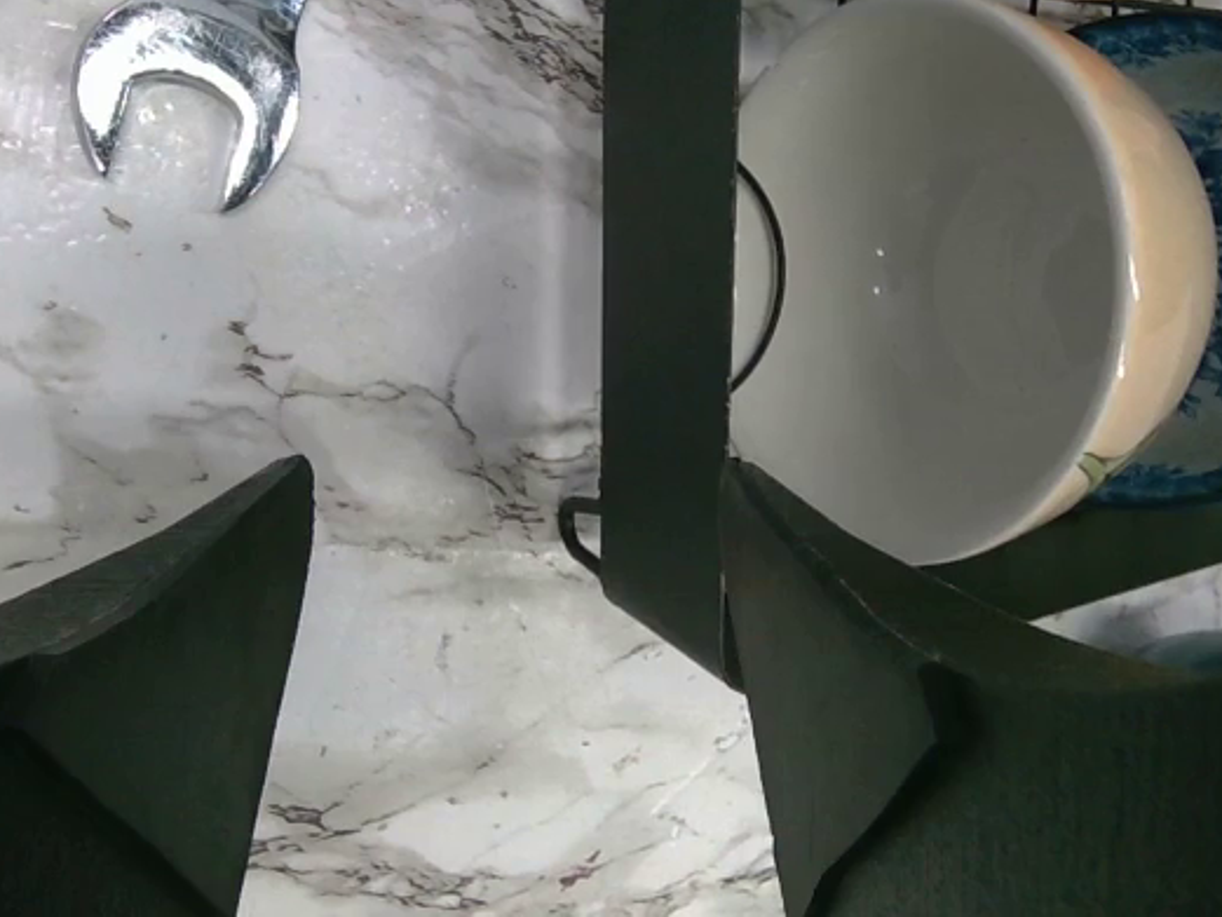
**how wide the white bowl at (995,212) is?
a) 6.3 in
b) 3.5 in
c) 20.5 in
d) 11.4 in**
b)

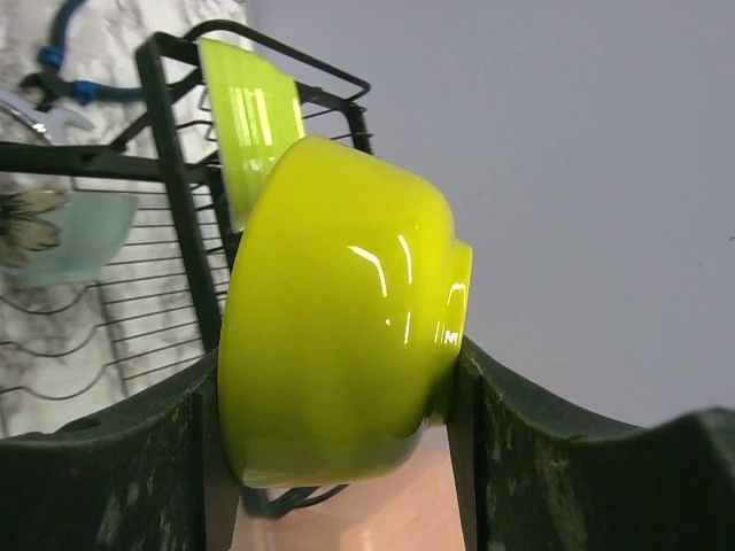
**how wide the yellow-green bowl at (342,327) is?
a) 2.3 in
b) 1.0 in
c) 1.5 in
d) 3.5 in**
a)

